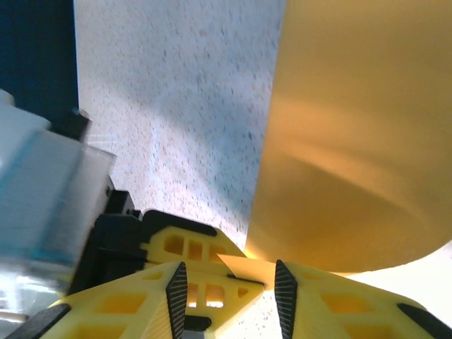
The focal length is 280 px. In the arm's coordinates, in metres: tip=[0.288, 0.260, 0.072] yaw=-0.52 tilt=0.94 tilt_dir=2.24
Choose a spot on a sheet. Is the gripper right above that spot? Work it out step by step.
Sheet: pixel (360, 141)
Spot straight below the gripper: (341, 228)
Error right in the picture ~ 0.007 m
Error up in the picture ~ 0.043 m
Picture right, in the arm's axes = (cos(yaw), sin(yaw)) = (cos(-0.52), sin(-0.52)) = (0.868, -0.497)
Picture up, in the arm's axes = (-sin(yaw), cos(yaw)) = (0.497, 0.868)
Move = error right * picture right + error up * picture up = 0.007 * (0.868, -0.497) + 0.043 * (0.497, 0.868) = (0.027, 0.034) m
Target = tip + move = (0.288, 0.260) + (0.027, 0.034) = (0.315, 0.294) m
Distance to move = sqrt(0.027**2 + 0.034**2) = 0.043 m
Lined up (within 0.02 m)? 0.043 >= 0.02, so no
